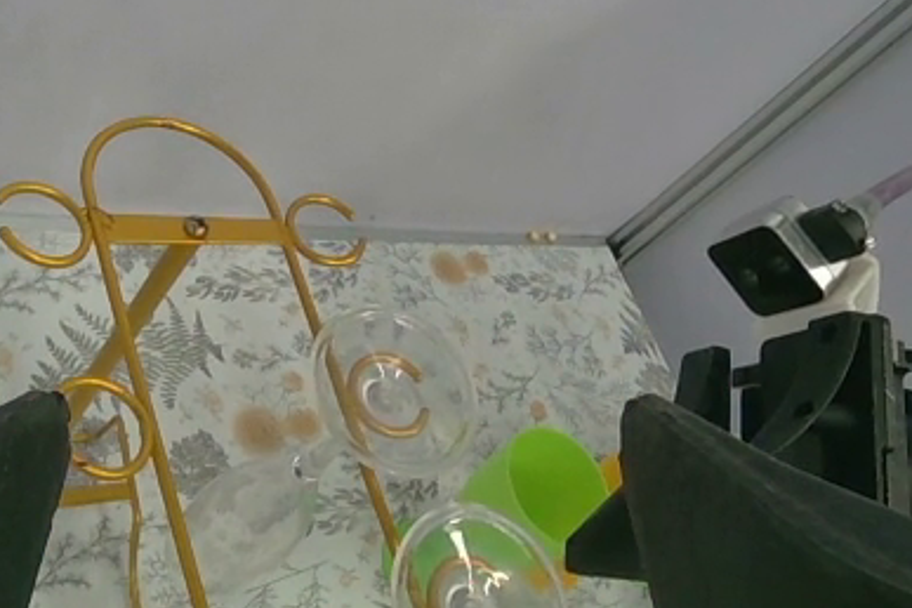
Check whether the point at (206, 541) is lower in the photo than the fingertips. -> Yes.
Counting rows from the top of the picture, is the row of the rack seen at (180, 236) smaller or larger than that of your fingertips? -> Smaller.
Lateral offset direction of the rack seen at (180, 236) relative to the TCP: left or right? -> Left.
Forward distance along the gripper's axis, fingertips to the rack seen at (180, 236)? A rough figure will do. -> 15 cm.
